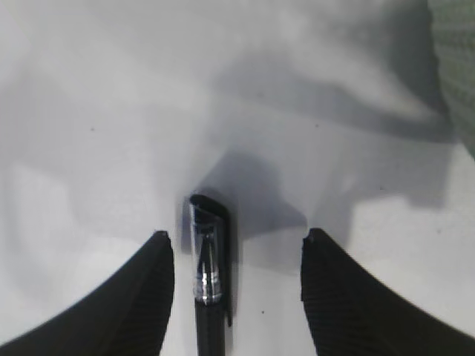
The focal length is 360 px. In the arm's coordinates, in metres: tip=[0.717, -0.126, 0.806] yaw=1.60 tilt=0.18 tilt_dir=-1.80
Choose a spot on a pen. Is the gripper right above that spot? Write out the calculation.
Pen: at (210, 216)
Spot straight below the gripper: (236, 236)
Error right in the picture ~ -0.008 m
Error up in the picture ~ 0.009 m
Picture right, in the arm's axes = (cos(yaw), sin(yaw)) = (cos(1.60), sin(1.60)) = (-0.029, 1.000)
Picture up, in the arm's axes = (-sin(yaw), cos(yaw)) = (-1.000, -0.029)
Move = error right * picture right + error up * picture up = -0.008 * (-0.029, 1.000) + 0.009 * (-1.000, -0.029) = (-0.009, -0.008) m
Target = tip + move = (0.717, -0.126) + (-0.009, -0.008) = (0.708, -0.134) m
Distance to move = sqrt((-0.009)**2 + (-0.008)**2) = 0.012 m
Lined up (within 0.02 m)? 0.012 < 0.02, so yes
